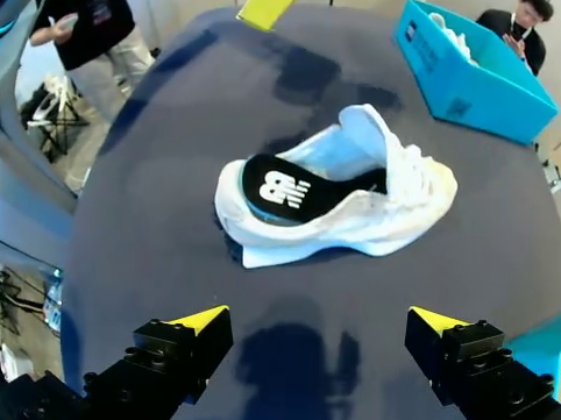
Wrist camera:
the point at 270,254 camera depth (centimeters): 26.2
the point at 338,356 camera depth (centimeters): 22.9
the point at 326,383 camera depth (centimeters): 21.7
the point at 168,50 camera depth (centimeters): 52.4
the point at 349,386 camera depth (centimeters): 21.3
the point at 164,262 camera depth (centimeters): 28.6
